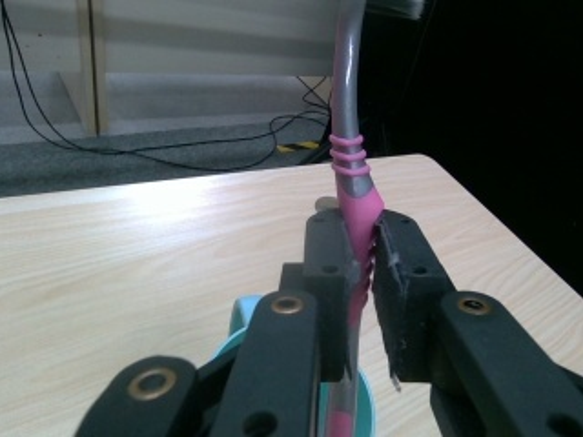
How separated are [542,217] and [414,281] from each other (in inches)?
41.29

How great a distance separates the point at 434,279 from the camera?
7.4 centimetres

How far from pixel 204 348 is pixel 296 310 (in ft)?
0.84

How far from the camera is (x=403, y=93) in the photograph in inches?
50.38

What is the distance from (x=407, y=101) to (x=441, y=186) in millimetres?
795

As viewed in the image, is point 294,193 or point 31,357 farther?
point 294,193

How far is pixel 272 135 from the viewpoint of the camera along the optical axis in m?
1.83

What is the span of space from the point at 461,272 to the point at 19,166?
4.474 ft

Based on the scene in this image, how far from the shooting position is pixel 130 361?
11.12 inches

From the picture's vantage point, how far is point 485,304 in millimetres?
68

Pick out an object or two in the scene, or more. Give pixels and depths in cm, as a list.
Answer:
- toothbrush [354, 193]: 9.7 cm

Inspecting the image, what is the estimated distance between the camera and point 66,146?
4.625 feet

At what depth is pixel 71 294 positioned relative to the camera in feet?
1.01

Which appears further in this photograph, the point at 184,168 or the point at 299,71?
the point at 299,71

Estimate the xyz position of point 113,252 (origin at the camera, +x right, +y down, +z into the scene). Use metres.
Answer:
(-0.148, 0.028, 0.343)

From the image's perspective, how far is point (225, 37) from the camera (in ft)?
4.82

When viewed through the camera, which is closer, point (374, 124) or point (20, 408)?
point (20, 408)

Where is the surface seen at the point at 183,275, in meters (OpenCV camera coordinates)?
(-0.091, 0.049, 0.344)
